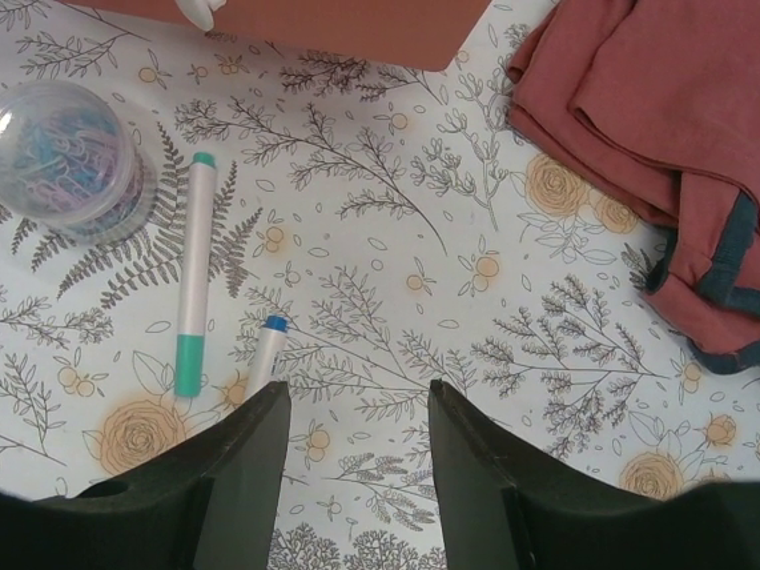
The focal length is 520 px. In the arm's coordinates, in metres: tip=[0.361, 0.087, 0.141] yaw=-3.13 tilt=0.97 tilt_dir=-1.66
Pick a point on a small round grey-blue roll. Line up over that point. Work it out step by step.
Small round grey-blue roll: pixel (63, 160)
Where the gripper would land: (327, 383)
Gap right in the image ≈ -0.114 m
Gap up in the image ≈ 0.093 m
Image right, in the arm's axes = (cos(yaw), sin(yaw)) = (cos(-3.13), sin(-3.13)) = (-1.000, -0.012)
Image up, in the arm's axes = (-sin(yaw), cos(yaw)) = (0.012, -1.000)
Move = gap right * image right + gap up * image up = -0.114 * (-1.000, -0.012) + 0.093 * (0.012, -1.000) = (0.115, -0.092) m
Goal = tip + move = (0.361, 0.087) + (0.115, -0.092) = (0.476, -0.005) m
Length of the move = sqrt(0.115^2 + (-0.092)^2) = 0.147 m
Lined up before the move (within 0.02 m)? 0.147 >= 0.02, so no
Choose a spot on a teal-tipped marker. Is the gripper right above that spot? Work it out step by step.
Teal-tipped marker: pixel (192, 273)
Where the gripper would land: (327, 383)
Gap right in the image ≈ -0.068 m
Gap up in the image ≈ 0.055 m
Image right, in the arm's axes = (cos(yaw), sin(yaw)) = (cos(-3.13), sin(-3.13)) = (-1.000, -0.012)
Image up, in the arm's axes = (-sin(yaw), cos(yaw)) = (0.012, -1.000)
Move = gap right * image right + gap up * image up = -0.068 * (-1.000, -0.012) + 0.055 * (0.012, -1.000) = (0.069, -0.054) m
Goal = tip + move = (0.361, 0.087) + (0.069, -0.054) = (0.430, 0.033) m
Length of the move = sqrt(0.069^2 + (-0.054)^2) = 0.088 m
Lined up (within 0.02 m)? 0.088 >= 0.02, so no
